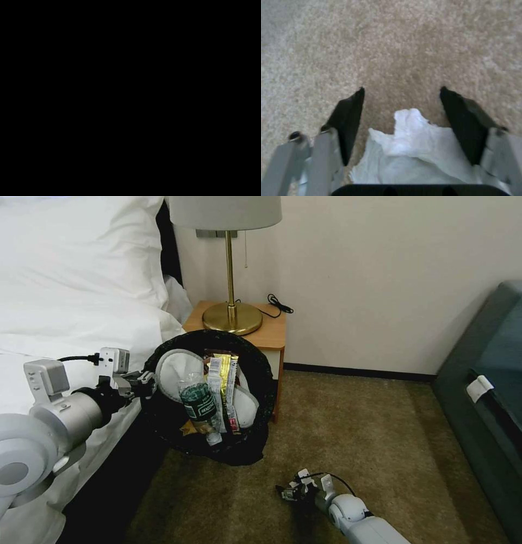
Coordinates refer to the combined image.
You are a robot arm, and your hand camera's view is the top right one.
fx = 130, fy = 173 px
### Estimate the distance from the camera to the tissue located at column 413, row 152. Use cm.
10.8 cm

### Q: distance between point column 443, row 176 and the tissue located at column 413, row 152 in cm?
2.6 cm

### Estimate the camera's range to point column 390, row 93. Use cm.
13.1 cm

